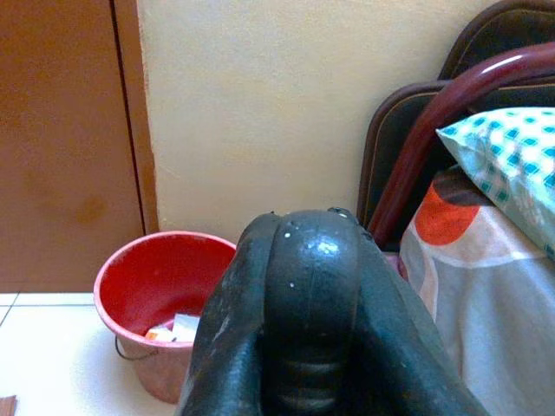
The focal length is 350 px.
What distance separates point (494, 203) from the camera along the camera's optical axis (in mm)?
489

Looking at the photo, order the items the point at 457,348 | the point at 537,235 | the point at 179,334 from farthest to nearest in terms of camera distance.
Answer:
the point at 179,334 > the point at 457,348 > the point at 537,235

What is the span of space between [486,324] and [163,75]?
61.5 centimetres

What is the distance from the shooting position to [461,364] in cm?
47.5

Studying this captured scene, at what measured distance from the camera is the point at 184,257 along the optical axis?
31.39 inches

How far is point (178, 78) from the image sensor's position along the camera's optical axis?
0.62 meters

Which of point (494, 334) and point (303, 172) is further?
point (303, 172)

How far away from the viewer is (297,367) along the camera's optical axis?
0.198ft

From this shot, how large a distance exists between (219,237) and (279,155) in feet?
0.85

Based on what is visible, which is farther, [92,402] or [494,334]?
[92,402]

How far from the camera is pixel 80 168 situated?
2.315 feet

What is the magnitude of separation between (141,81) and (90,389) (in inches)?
25.44

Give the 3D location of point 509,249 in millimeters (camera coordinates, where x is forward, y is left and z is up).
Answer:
(445, -285, -57)

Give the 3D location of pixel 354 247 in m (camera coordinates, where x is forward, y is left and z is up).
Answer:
(0.063, -0.013, -0.008)

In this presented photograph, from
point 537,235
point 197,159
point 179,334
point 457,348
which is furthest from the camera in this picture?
point 179,334

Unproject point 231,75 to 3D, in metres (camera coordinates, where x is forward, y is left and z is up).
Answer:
(0.619, 0.086, 0.222)

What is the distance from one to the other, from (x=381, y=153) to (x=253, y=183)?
0.27m

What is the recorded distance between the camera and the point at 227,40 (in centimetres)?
58.3

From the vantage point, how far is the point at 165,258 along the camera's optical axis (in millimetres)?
785

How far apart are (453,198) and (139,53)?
0.55 m

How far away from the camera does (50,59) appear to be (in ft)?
1.90

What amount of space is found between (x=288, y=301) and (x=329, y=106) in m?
0.65

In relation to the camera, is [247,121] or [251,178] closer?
[247,121]
